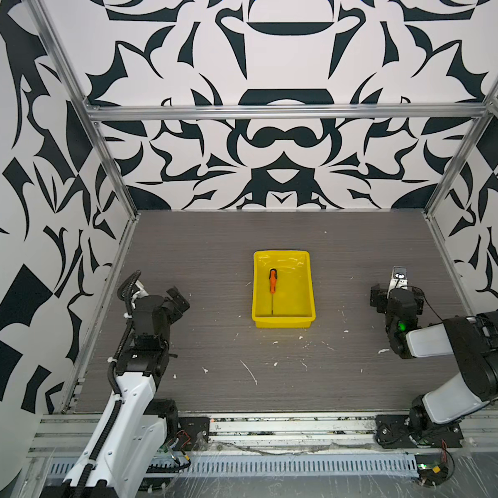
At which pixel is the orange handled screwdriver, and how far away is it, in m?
(272, 275), 1.019 m
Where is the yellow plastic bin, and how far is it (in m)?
(282, 294), 0.996 m
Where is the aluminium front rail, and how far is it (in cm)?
(492, 432), 76.9 cm
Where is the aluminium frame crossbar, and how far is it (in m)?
(90, 111), 0.933 m
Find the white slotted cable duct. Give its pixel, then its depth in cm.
(354, 465), 71.6 cm
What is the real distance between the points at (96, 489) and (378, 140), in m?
1.10
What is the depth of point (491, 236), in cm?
94.3
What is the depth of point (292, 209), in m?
1.26
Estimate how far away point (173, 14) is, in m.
0.77
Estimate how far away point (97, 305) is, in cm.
103.6
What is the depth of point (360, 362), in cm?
86.6
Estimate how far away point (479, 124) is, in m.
0.97
